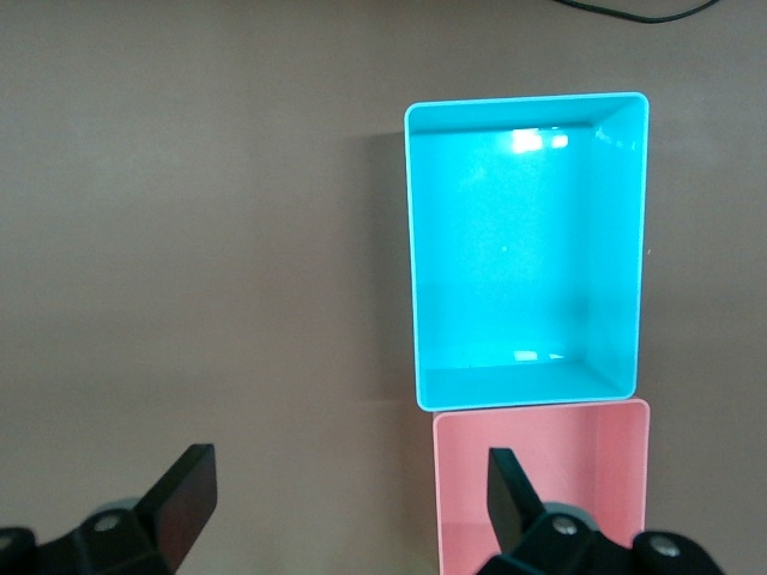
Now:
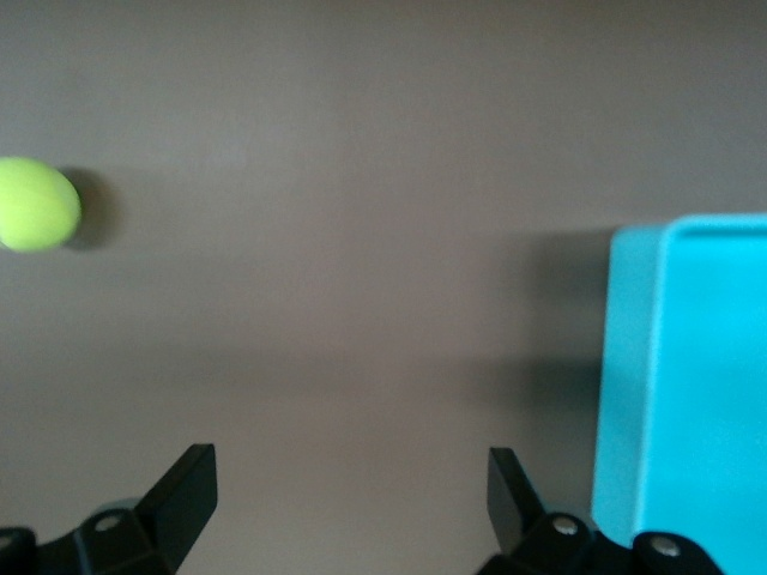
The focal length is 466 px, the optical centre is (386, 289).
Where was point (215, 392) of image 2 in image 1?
[169, 273]
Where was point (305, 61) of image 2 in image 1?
[220, 46]
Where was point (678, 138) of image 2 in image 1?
[448, 89]
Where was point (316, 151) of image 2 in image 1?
[231, 103]
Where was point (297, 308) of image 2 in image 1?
[225, 209]
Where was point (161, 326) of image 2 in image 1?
[128, 229]
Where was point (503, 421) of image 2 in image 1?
[365, 274]
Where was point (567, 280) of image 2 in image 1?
[394, 179]
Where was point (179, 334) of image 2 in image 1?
[142, 234]
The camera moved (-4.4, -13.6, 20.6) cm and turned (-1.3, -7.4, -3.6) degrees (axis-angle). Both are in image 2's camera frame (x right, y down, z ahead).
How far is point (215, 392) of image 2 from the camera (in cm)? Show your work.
In image 1: (169, 273)
Lens distortion: small
Corrected for the turn = (169, 273) rotated by (1.3, 7.4, 3.6) degrees = (240, 252)
Parallax in y = 252 - 392 = -140 px
Pixels from centre = 252 - 289 = -37 px
Depth = (focal length · move down - pixels from centre · move ahead) / parallax = (466 · (-13.6) - (-37) · 20.6) / (-140) = (-6337.6 - (-762.2)) / (-140) = -5575.4 / (-140) = 39.8 cm
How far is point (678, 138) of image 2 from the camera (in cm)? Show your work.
In image 1: (448, 89)
Lens distortion: small
Corrected for the turn = (448, 89) rotated by (1.3, 7.4, 3.6) degrees = (525, 77)
Parallax in x = 525 - 678 = -153 px
Pixels from centre = 525 - 386 = 139 px
Depth = (focal length · move right - pixels from centre · move ahead) / parallax = (466 · (-4.4) - 139 · 20.6) / (-153) = (-2050.4 - 2863.4) / (-153) = -4913.8 / (-153) = 32.1 cm
